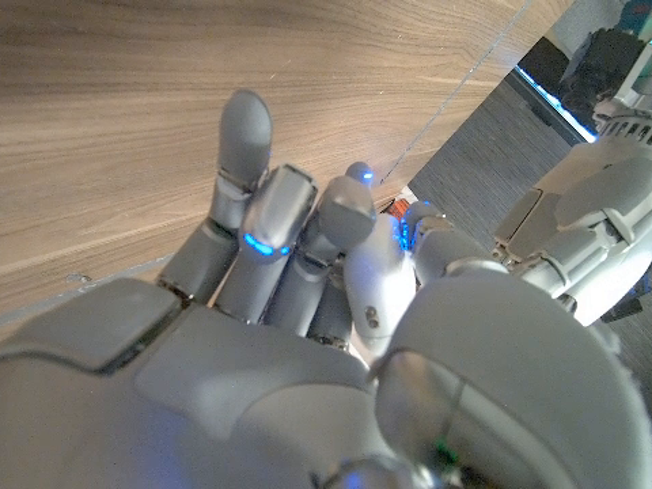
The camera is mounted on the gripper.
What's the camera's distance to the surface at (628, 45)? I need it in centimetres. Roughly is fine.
about 19 centimetres

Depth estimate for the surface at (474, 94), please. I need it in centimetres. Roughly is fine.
about 67 centimetres

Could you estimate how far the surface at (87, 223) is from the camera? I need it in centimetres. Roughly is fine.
about 26 centimetres

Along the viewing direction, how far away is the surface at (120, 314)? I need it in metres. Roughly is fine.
about 0.06 metres

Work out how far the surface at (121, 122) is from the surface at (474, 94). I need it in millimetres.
about 684 millimetres

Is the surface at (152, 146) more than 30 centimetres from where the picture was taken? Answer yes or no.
no

